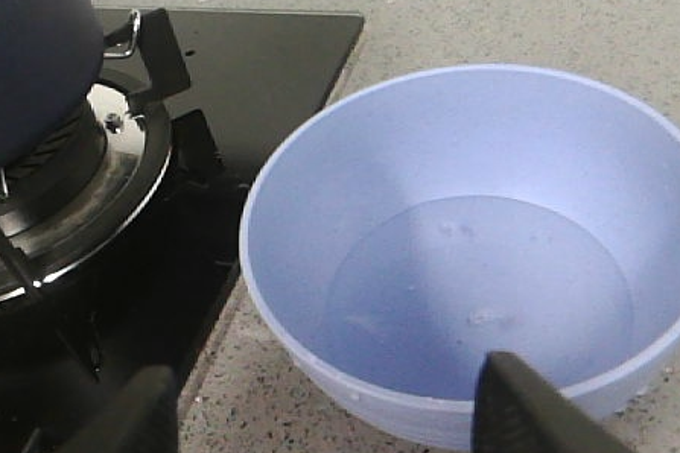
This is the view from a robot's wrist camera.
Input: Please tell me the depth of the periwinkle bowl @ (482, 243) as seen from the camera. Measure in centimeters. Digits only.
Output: 30.0
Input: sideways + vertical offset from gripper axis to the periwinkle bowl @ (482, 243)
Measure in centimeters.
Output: right 6.4 / down 4.7
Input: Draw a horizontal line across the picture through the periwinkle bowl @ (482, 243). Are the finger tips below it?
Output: yes
